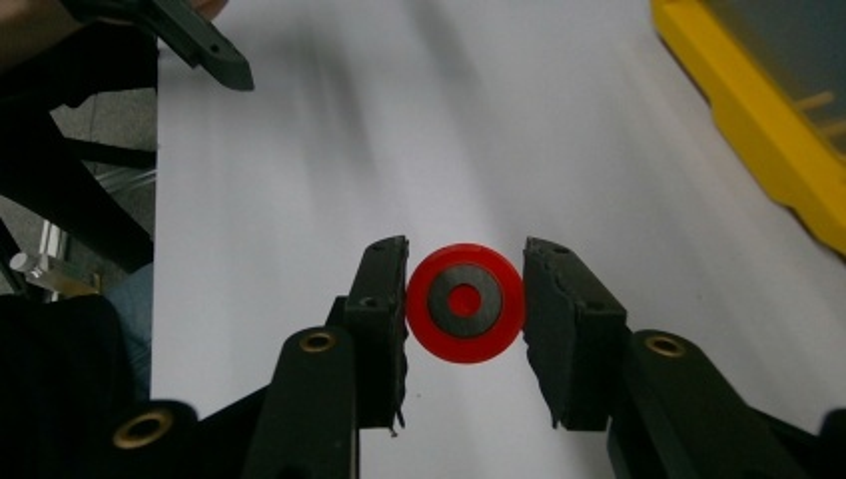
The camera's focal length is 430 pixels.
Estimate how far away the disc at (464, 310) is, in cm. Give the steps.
Physical span ≈ 2.3 cm
Endpoints: (464, 244), (464, 362)
Span in the image = 362 - 244 = 118 px
Distance = focal length · physical span / span in the image = 430 · 2.3 / 118 = 8.4 cm
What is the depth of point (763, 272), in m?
0.18
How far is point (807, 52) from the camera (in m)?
0.17
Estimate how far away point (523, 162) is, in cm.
22.7
